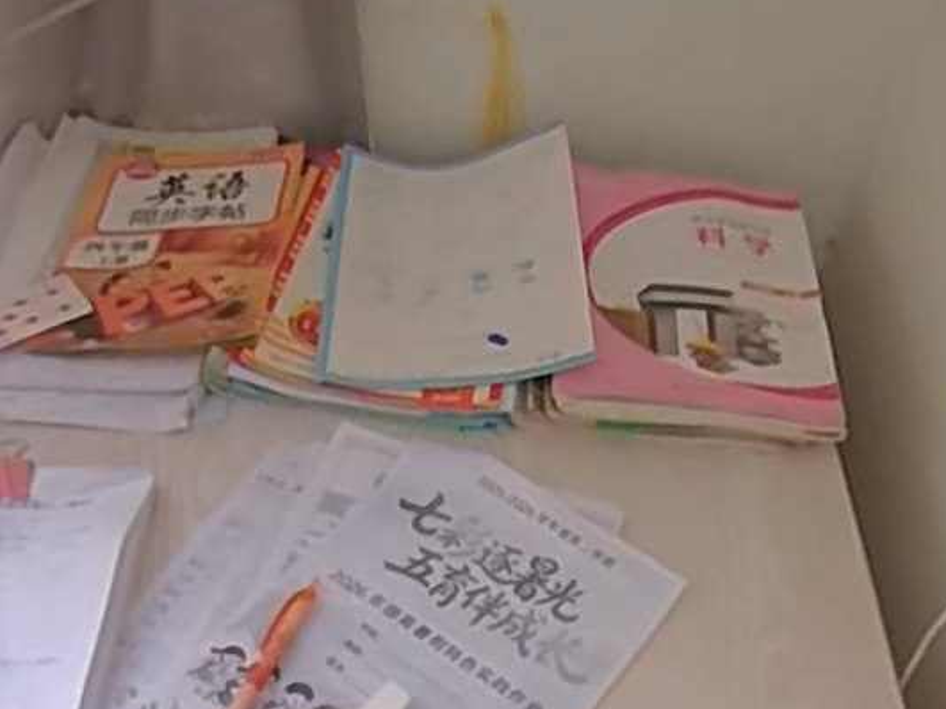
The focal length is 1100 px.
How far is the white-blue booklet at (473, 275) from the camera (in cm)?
88.3
